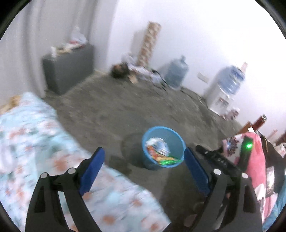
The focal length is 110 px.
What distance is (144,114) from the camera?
3.243 ft

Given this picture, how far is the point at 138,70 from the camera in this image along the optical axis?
131.4 centimetres

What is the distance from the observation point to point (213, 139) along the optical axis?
102.2 centimetres

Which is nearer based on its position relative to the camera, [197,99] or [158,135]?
[158,135]

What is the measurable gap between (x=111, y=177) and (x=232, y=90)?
62.84 inches

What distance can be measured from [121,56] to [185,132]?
1323 mm

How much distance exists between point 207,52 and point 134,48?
108.2 centimetres

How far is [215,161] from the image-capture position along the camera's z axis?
0.17m

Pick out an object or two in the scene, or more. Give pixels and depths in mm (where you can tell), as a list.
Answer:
- dispenser (226, 88): 1106 mm
- grey cabinet (69, 69): 811 mm
- blue mesh waste basket (176, 135)
- floral light-blue mattress (35, 139)
- pink floral cloth (253, 160)

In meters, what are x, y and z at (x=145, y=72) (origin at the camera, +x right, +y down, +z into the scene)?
(0.034, -0.622, 1.340)

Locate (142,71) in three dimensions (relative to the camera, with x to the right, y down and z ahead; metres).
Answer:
(-0.013, -0.623, 1.325)

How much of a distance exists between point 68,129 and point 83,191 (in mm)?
820

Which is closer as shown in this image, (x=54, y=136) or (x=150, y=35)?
(x=54, y=136)

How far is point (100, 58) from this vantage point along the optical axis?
1.15 m

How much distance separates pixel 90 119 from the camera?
2.650ft

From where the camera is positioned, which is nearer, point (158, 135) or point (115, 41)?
point (158, 135)

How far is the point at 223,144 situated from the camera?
0.47 metres

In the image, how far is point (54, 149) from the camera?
0.555 feet
